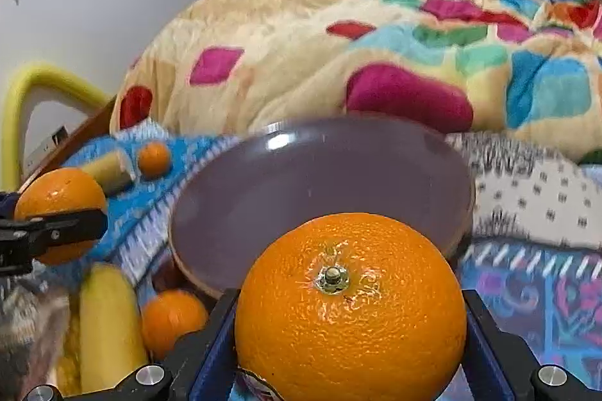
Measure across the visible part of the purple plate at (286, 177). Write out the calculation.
Physical size ≈ 19.4 cm
Opposite edges: (169, 223), (469, 172)
Size in the image = sqrt((469 - 169)^2 + (223 - 172)^2) = 304 px
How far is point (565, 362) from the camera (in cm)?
15.5
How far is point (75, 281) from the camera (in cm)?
21.3
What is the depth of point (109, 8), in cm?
123.3
